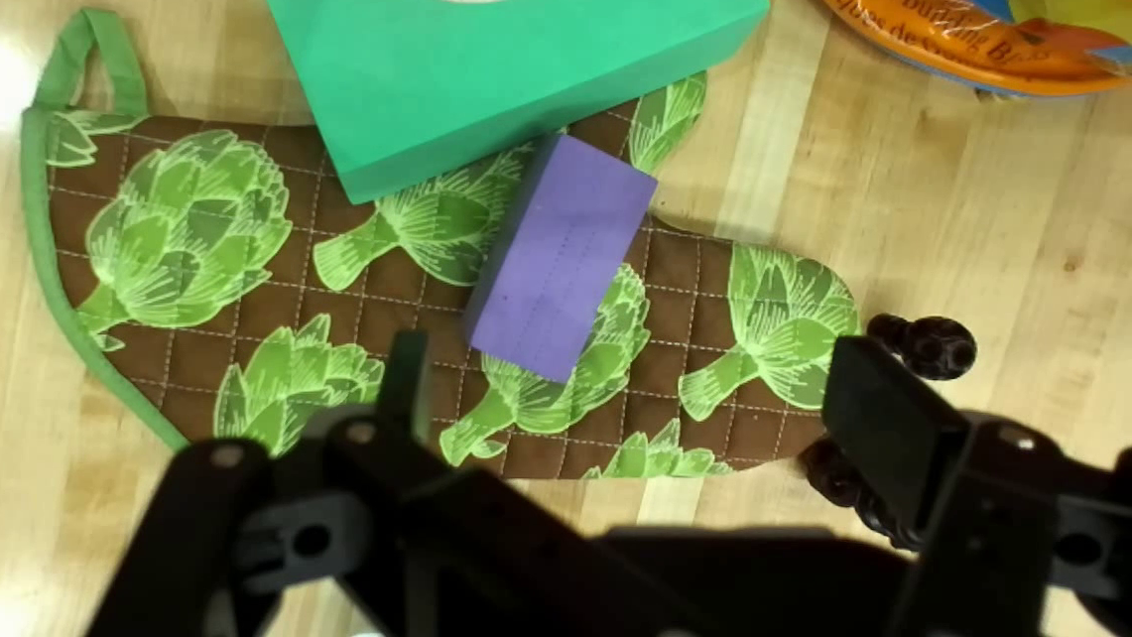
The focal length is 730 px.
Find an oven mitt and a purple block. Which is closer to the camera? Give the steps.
Oven mitt: at (234, 286), depth ≈ 26.5 cm
Purple block: at (573, 218), depth ≈ 24.0 cm
Comparison: 24.0 < 26.5
Closer: purple block
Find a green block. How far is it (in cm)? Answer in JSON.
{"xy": [441, 79], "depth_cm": 23.4}
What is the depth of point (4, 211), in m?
0.271
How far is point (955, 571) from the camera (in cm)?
7.9
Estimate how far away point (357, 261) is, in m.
0.272
